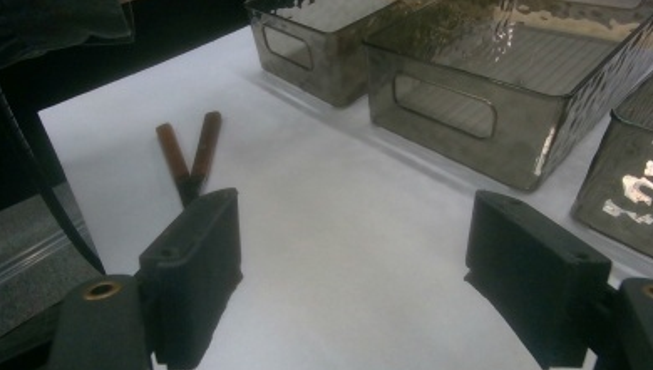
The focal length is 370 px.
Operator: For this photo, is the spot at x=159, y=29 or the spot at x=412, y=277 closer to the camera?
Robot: spot at x=412, y=277
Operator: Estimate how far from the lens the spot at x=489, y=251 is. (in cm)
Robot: 9.0
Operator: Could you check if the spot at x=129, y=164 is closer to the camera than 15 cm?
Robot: no
